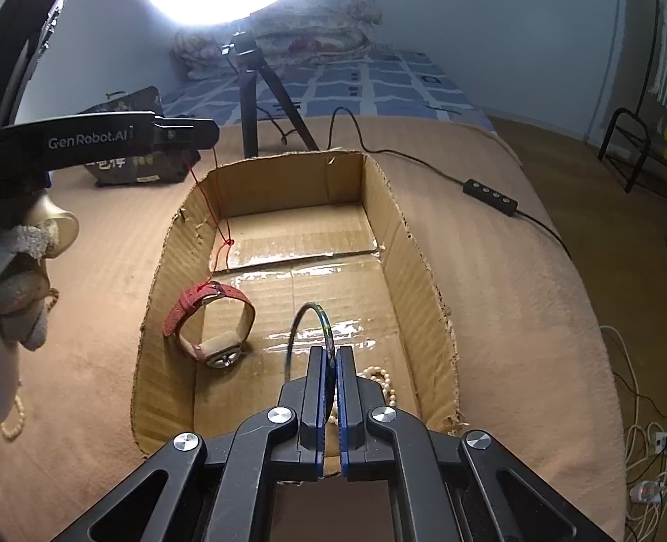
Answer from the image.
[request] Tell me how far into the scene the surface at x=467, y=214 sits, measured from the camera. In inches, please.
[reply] Approximately 12.1 in.
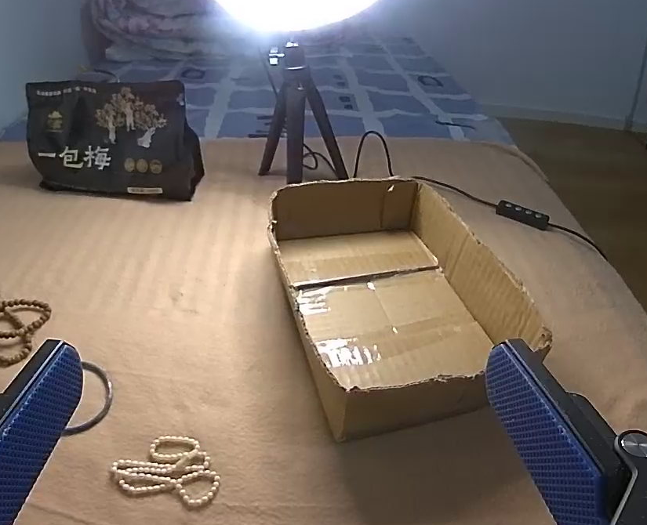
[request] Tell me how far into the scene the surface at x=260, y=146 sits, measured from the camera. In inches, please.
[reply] Approximately 27.6 in.
